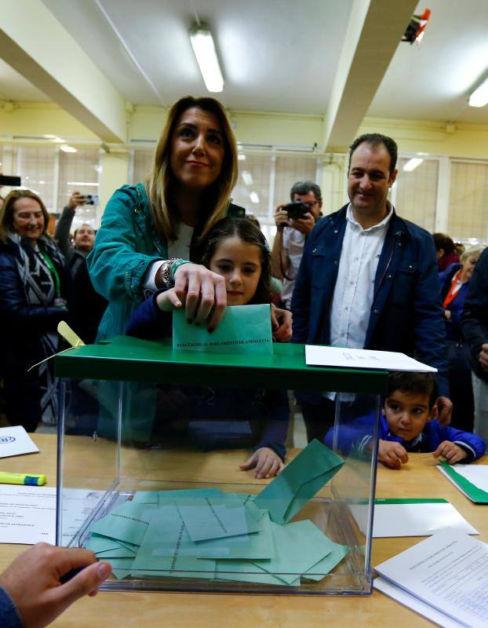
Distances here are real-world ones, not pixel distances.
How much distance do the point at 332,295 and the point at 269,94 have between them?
4.48m

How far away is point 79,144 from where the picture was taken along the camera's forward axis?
6152 millimetres

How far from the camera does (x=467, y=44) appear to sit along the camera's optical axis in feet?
13.3

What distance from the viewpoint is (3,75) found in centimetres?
519

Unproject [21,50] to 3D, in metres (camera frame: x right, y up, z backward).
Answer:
(-1.66, 1.97, -3.51)

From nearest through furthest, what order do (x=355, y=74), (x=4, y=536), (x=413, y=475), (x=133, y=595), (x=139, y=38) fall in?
(x=133, y=595) → (x=4, y=536) → (x=413, y=475) → (x=355, y=74) → (x=139, y=38)

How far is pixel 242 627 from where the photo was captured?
53 cm

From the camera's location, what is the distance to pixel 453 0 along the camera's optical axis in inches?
135

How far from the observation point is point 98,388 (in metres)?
0.63

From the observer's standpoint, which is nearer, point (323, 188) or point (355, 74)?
point (355, 74)

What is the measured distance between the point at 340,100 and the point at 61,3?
2429mm

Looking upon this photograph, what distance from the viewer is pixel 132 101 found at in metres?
5.93

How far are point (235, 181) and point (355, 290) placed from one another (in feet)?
2.20

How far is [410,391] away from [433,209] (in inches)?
214

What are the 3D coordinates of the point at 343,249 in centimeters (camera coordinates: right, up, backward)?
(37, 24, -176)

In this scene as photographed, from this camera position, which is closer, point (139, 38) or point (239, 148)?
point (139, 38)

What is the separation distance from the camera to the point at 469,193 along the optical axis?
19.9ft

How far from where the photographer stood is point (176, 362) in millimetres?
580

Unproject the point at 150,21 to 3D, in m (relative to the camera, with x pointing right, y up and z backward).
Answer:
(-0.80, 2.48, -4.00)

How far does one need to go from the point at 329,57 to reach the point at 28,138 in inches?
158

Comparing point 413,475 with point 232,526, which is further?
point 413,475

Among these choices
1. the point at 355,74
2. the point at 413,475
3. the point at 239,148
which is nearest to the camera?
the point at 413,475

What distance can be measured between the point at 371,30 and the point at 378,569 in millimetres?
3226
